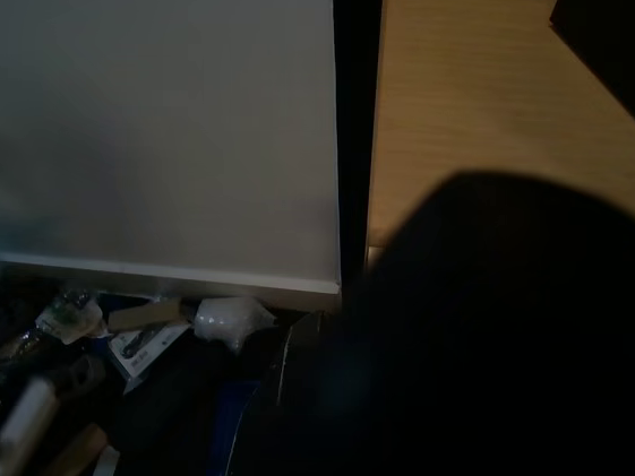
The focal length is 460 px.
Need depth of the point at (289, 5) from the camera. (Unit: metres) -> I'd say 0.305 meters.
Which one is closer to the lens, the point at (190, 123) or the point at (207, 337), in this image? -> The closer one is the point at (190, 123).
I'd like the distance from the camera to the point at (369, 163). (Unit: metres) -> Roughly 0.411 meters from the viewpoint.
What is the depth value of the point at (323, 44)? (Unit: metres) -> Maybe 0.325 meters.
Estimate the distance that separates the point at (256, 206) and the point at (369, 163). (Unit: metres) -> Estimated: 0.152 meters.
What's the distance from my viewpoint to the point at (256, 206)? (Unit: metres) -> Close to 0.507 meters.
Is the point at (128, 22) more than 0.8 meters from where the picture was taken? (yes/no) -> No.
